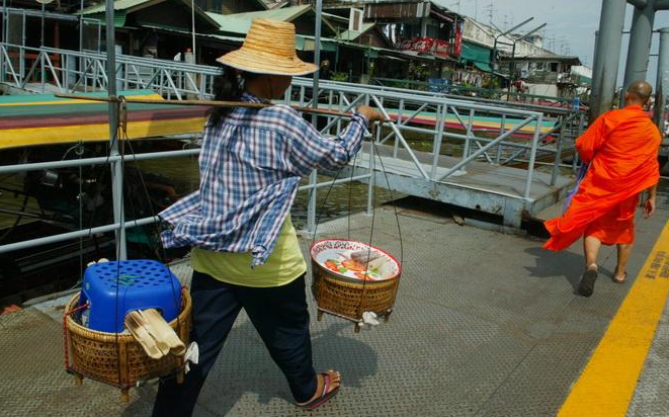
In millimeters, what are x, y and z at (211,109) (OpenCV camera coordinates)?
(-457, -366, 2093)

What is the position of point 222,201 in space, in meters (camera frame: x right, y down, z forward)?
(-0.40, -0.02, 2.01)

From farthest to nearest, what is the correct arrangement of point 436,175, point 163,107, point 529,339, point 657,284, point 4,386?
point 436,175 → point 163,107 → point 657,284 → point 529,339 → point 4,386

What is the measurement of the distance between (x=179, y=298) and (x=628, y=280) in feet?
13.0

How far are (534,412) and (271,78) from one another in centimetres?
198

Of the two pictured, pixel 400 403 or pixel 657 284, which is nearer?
pixel 400 403

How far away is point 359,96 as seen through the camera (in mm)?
6397

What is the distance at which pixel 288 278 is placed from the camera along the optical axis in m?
2.18

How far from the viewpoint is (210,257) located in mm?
2093

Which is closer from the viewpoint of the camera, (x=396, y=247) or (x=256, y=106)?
(x=256, y=106)

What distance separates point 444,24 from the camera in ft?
121

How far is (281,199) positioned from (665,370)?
8.12ft

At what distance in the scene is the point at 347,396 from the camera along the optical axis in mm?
2745

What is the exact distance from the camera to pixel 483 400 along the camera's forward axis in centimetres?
277

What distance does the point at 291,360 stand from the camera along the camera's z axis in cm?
235

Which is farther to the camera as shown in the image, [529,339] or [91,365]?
[529,339]

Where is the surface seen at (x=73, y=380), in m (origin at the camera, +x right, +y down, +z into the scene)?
(-1.25, 0.82, 2.71)

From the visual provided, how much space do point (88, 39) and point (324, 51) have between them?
33.3 ft

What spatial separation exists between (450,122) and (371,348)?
1677 cm

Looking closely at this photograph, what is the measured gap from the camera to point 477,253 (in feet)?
16.9

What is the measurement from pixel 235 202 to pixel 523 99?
87.6 ft

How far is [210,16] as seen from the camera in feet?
64.8

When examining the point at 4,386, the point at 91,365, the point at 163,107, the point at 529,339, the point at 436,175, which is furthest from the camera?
the point at 436,175
